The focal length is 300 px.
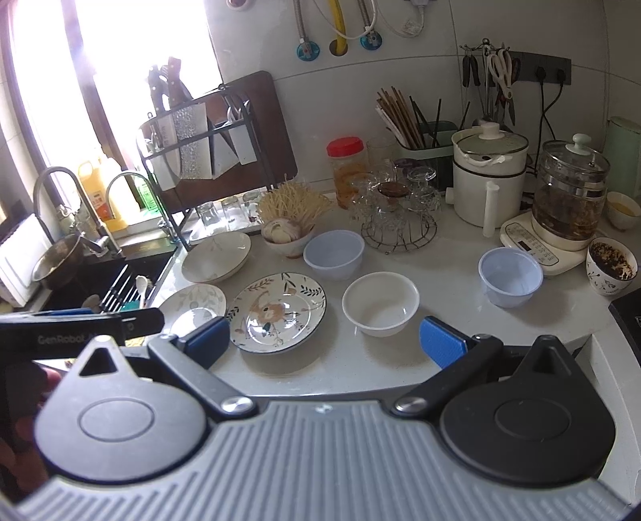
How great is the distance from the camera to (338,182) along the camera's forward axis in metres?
0.744

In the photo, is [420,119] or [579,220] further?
[420,119]

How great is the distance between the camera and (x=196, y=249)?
2.327 ft

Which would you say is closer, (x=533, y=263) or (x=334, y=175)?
(x=533, y=263)

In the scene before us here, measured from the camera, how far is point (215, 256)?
718 millimetres

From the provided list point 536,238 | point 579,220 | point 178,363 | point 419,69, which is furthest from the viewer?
point 419,69

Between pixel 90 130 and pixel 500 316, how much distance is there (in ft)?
4.559

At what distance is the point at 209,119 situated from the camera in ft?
1.922

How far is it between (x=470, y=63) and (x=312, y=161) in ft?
1.641

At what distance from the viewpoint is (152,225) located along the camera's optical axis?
0.944 meters

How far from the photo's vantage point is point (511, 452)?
0.117 feet

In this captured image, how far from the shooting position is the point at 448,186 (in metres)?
0.706

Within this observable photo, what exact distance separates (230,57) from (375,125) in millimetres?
425

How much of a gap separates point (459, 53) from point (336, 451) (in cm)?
84.0

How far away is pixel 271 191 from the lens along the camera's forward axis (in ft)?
2.152

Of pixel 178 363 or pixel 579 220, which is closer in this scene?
pixel 178 363

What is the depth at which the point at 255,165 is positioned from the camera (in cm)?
70.0

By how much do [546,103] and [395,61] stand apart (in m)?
0.490

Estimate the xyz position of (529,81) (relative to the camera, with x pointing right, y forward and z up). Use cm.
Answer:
(58.2, 59.6, 47.8)

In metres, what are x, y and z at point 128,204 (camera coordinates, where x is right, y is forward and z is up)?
(-0.753, 0.951, 0.170)

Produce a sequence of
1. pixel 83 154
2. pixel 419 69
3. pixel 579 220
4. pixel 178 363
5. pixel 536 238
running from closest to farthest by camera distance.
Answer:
1. pixel 178 363
2. pixel 579 220
3. pixel 536 238
4. pixel 419 69
5. pixel 83 154

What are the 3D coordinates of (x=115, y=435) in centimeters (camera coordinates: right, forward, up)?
(-3.9, 3.7, -3.5)

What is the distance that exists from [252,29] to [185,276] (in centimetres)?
62.4
